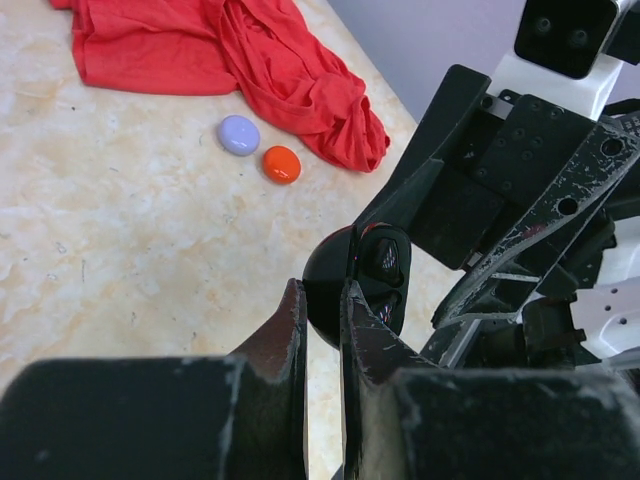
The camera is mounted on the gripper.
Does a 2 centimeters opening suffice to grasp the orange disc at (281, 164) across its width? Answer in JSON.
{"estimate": false}

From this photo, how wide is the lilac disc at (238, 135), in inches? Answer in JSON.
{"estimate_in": 1.9}

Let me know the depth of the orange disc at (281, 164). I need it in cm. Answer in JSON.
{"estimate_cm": 46.5}

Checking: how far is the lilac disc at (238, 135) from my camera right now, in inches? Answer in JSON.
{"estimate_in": 17.6}

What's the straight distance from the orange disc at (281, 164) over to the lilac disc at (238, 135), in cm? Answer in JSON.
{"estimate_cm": 5.9}

